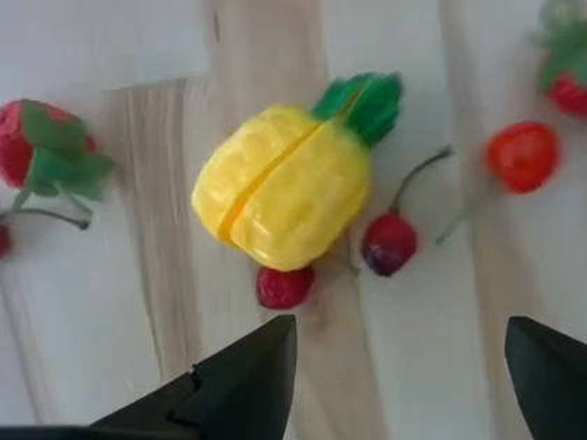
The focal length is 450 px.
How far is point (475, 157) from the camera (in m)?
0.173
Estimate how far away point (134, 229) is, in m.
0.176
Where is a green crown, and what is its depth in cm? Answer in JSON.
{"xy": [372, 109], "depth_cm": 14.7}
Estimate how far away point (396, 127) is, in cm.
17.1
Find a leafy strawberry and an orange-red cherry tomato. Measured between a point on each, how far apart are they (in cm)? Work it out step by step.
Leafy strawberry: pixel (35, 143), depth ≈ 14.3 cm
Orange-red cherry tomato: pixel (523, 154), depth ≈ 15.5 cm
Difference across the image ≈ 16.0 cm
Depth difference = 15.5 − 14.3 = 1.2 cm
Distance = √(difference across the image² + depth difference²) = √(16.0² + 1.2²) = 16.0 cm
